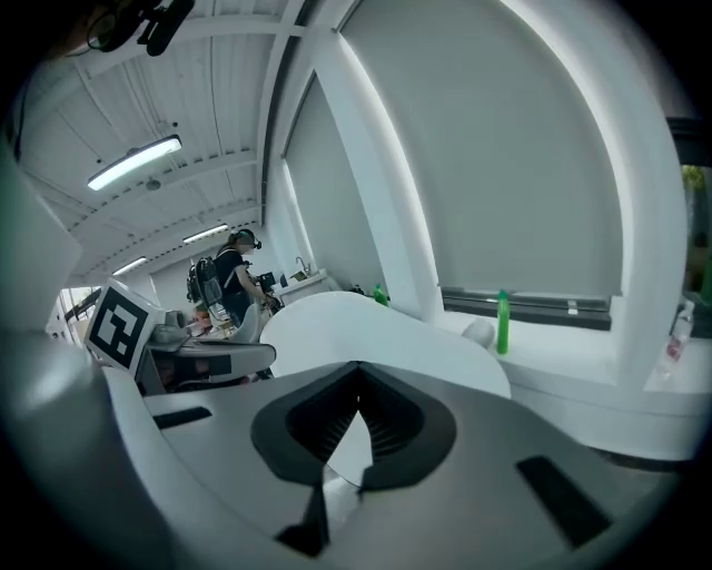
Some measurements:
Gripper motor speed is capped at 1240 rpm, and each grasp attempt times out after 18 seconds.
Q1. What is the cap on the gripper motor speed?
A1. 1240 rpm

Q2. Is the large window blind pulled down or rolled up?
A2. Mostly pulled down

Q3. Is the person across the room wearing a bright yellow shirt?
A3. No, the person's shirt is dark.

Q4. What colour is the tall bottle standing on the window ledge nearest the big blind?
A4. The tall bottle is green.

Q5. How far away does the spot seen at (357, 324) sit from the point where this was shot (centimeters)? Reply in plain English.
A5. It's roughly 114 centimetres from the lens.

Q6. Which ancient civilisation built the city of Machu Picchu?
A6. The Inca civilisation built Machu Picchu.

